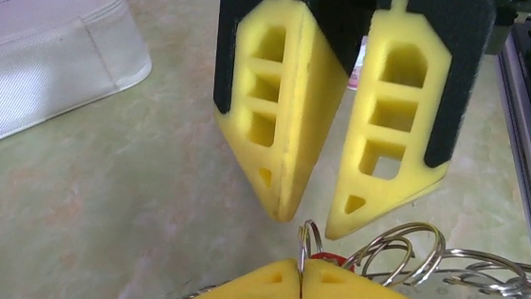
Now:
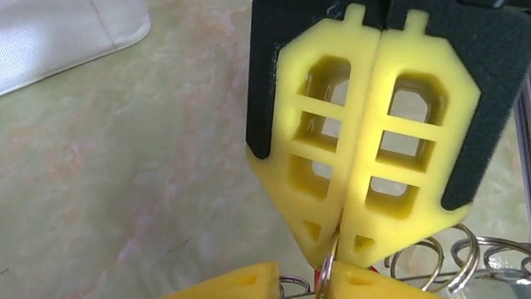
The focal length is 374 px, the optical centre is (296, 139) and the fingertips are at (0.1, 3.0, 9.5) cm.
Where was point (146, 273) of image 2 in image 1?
out of view
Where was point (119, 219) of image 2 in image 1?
[118, 262]
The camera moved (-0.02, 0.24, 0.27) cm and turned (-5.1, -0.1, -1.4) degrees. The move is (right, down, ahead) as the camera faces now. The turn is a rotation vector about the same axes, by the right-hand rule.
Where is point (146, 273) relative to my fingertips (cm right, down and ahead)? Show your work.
Match in image 1: out of view, so can't triangulate
Depth ≈ 23.8 cm
Right of the camera ≈ -9.7 cm
Down from the camera ≈ 8.6 cm
From the fingertips = (right, down, depth) - fingertips = (-9.7, 8.6, 23.8) - (0.1, 3.0, 9.5) = (-9.8, 5.6, 14.3) cm
Between the fingers? no
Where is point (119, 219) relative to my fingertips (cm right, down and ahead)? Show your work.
Match in image 1: (118, 262)
Lens distortion: small
With the camera's turn undone = (118, 262) rotated by (5.1, 0.1, 1.4) degrees = (121, 222)
Parallax in y = 222 - 219 = 3 px, too small to triangulate
Depth ≈ 26.6 cm
Right of the camera ≈ -12.8 cm
Down from the camera ≈ 5.8 cm
From the fingertips = (right, down, depth) - fingertips = (-12.8, 5.8, 26.6) - (0.1, 3.0, 9.5) = (-12.9, 2.8, 17.1) cm
Between the fingers? no
